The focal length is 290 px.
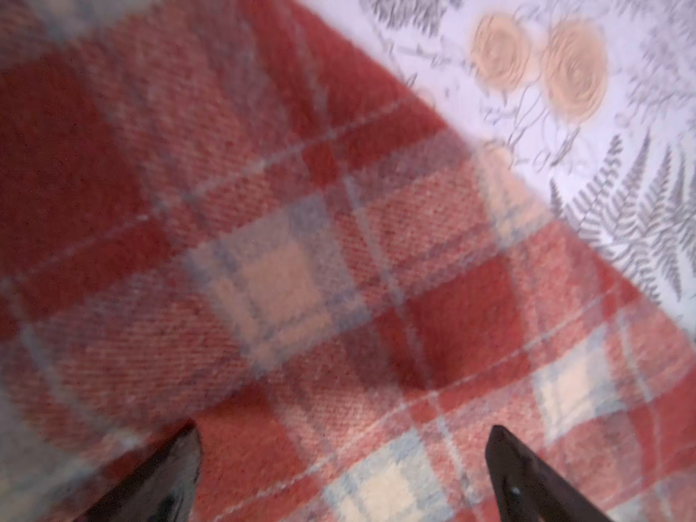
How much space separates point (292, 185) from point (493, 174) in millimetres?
80

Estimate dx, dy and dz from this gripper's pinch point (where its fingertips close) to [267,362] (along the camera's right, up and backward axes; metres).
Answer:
(-0.026, 0.023, -0.006)

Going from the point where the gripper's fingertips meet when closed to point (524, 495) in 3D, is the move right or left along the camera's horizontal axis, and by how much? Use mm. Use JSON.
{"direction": "right", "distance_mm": 47}

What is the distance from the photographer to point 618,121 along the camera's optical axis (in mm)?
141

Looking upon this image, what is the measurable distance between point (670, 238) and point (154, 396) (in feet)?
0.82

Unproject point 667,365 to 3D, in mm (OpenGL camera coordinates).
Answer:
(178, -54, -161)

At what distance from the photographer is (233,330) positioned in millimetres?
93

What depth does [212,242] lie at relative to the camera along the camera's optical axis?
0.09 meters

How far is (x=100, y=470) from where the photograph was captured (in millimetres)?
85

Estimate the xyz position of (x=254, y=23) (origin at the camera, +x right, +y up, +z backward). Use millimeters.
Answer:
(-28, 65, -88)

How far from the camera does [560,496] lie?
63mm

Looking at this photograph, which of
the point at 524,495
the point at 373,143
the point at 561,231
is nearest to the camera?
the point at 524,495

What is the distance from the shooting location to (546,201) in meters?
0.13

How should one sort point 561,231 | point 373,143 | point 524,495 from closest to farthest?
point 524,495 < point 373,143 < point 561,231

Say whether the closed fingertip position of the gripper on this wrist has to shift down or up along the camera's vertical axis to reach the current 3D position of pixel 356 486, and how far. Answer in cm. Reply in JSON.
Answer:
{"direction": "down", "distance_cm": 2.8}

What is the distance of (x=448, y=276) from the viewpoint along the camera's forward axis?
0.11m

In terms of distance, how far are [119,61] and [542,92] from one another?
0.495ft

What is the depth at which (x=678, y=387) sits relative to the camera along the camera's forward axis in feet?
0.54

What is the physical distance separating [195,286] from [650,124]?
0.707ft

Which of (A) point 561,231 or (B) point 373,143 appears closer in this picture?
(B) point 373,143

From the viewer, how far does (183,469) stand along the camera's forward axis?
0.259ft

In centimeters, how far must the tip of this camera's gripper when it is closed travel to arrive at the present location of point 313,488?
3.1

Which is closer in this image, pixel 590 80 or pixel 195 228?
pixel 195 228

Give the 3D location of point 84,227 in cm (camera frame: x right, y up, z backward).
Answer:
(-7.3, 0.9, -8.1)

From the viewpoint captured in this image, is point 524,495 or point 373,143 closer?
point 524,495

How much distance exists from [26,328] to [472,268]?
0.466ft

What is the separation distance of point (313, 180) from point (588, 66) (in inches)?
5.25
